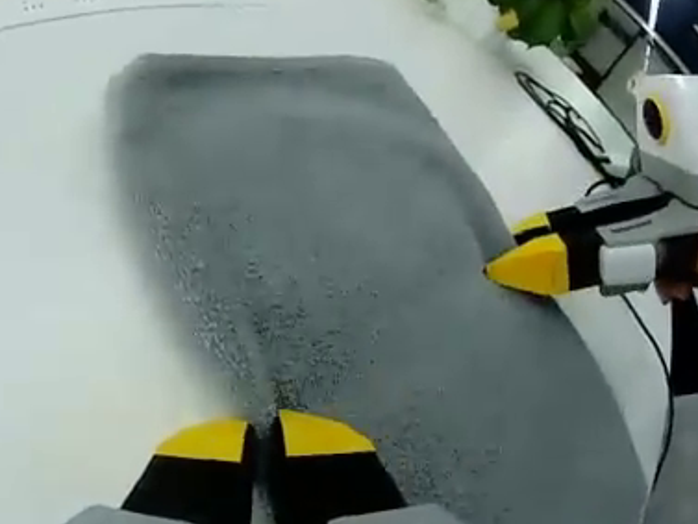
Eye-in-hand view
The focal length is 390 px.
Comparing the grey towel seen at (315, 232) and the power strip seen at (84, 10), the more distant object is the power strip.
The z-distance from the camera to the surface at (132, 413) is 102 millimetres.
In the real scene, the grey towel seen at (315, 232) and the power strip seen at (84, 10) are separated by 239 millimetres, point to point.
